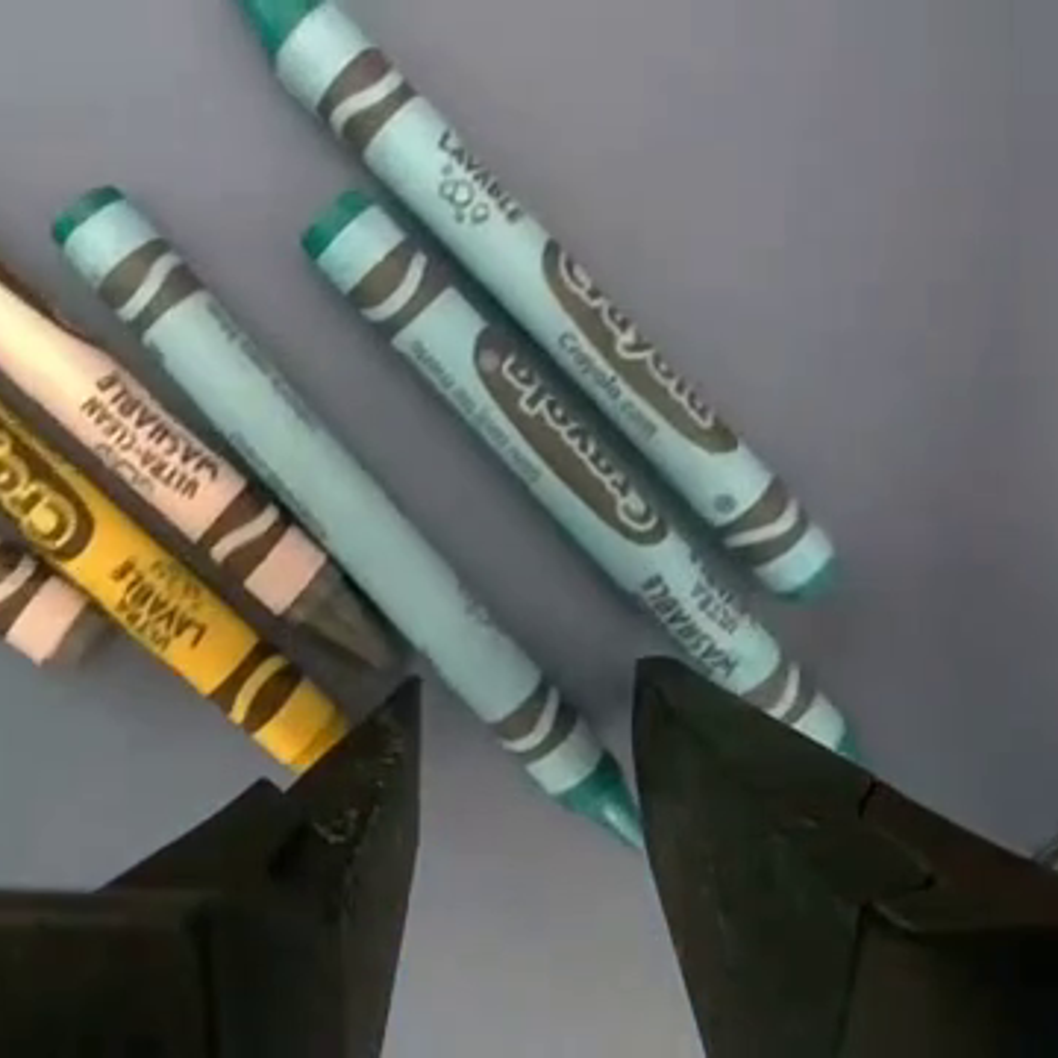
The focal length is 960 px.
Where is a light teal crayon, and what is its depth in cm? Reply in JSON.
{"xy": [124, 260], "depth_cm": 9.4}
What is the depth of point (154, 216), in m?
0.10
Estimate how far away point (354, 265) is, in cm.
9.6
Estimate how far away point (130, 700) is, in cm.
10.5
